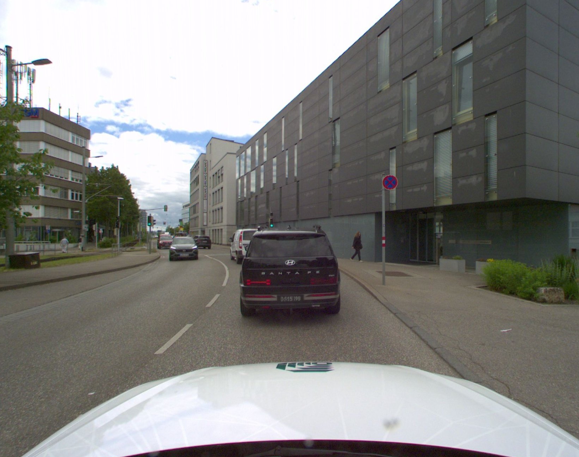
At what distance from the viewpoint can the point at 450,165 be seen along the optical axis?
14.2 meters

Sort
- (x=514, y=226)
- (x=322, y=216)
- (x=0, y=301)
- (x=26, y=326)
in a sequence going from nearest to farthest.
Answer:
(x=26, y=326) → (x=0, y=301) → (x=514, y=226) → (x=322, y=216)

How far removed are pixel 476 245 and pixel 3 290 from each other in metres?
18.4

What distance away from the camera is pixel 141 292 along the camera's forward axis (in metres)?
9.78

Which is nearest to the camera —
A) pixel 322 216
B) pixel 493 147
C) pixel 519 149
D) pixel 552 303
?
pixel 552 303

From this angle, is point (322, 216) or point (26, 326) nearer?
point (26, 326)

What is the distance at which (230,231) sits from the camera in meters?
54.4

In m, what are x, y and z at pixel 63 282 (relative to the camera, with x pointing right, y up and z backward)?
(-7.95, -1.87, -12.27)

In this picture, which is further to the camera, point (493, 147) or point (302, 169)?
point (302, 169)

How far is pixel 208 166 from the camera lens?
7136cm

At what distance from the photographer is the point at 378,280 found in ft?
33.6

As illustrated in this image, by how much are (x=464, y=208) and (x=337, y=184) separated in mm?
8377

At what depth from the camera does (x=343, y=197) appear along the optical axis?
21.7 m

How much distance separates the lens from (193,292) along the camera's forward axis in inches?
370

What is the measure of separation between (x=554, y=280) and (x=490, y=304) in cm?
386

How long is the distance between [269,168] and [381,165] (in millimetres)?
18751

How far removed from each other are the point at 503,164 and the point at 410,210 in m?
8.03

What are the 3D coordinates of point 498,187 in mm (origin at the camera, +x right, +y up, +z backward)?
(7470, 1431, -11972)

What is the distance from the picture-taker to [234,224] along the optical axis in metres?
54.7

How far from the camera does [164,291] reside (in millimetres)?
9977

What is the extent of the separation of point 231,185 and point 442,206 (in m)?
42.9

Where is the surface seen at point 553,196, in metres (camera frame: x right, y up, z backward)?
(9.48, 1.13, -11.98)
